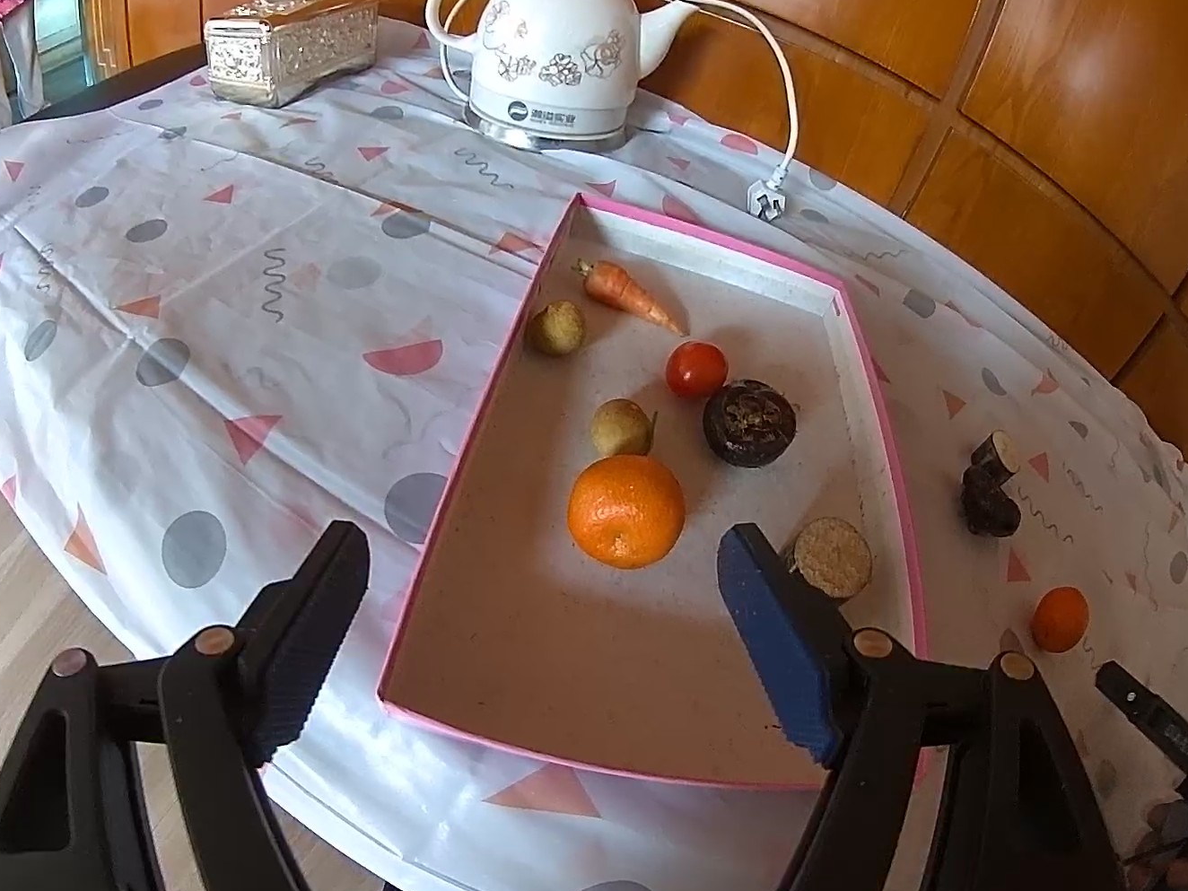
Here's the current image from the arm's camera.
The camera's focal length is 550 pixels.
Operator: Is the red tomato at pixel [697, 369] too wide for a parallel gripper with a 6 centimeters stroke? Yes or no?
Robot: no
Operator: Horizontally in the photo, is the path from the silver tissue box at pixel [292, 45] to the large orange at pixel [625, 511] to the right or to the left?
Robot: right
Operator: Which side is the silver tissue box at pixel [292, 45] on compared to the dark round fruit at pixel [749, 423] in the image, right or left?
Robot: left
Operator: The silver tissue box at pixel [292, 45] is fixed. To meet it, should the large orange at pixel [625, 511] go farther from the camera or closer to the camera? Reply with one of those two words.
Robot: farther
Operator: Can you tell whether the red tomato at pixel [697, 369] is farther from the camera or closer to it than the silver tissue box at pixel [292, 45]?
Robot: closer
